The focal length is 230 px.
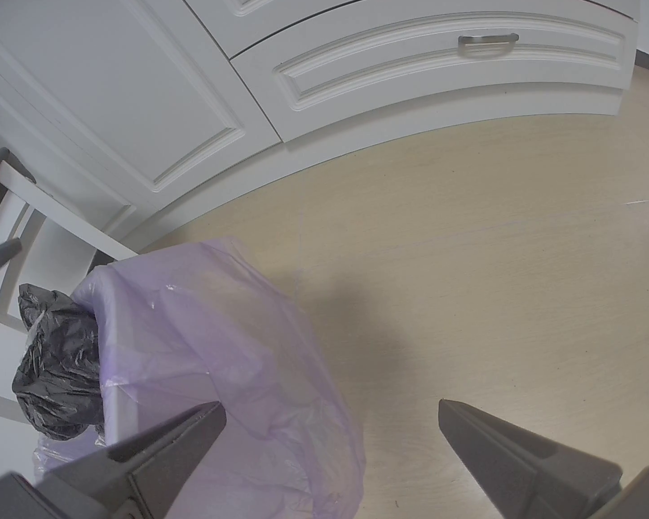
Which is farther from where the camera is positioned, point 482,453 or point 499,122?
point 499,122

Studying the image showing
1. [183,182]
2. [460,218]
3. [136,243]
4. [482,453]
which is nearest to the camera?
[482,453]

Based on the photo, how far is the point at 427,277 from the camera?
0.912ft

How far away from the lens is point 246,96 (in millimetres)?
356

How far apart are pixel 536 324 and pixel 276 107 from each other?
1.634ft

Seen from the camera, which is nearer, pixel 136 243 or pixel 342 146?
pixel 342 146

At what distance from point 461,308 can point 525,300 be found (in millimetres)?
78

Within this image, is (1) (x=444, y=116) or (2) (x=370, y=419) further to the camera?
(1) (x=444, y=116)

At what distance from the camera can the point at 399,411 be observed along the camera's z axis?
0.211m

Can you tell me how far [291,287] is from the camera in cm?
35.8

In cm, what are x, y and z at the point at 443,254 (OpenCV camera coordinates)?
(15.4, -0.9, 28.5)

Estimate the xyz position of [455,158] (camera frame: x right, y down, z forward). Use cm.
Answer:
(22.4, -17.9, 36.0)

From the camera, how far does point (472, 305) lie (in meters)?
0.237

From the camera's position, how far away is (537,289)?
21.1 centimetres

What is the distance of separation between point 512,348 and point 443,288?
10.5 cm

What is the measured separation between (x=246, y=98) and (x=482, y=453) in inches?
19.66

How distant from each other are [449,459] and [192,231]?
0.703 metres

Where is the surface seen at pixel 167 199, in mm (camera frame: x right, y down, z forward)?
(-405, -166, 533)

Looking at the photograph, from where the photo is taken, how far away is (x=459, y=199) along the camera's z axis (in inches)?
12.46

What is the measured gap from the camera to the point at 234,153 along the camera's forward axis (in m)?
0.450

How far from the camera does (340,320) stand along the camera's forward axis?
296mm

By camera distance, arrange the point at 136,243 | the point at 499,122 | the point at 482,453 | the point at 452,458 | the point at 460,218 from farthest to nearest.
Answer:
the point at 136,243 > the point at 499,122 > the point at 460,218 > the point at 452,458 > the point at 482,453

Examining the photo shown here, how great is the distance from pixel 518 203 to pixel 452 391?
10.81 inches
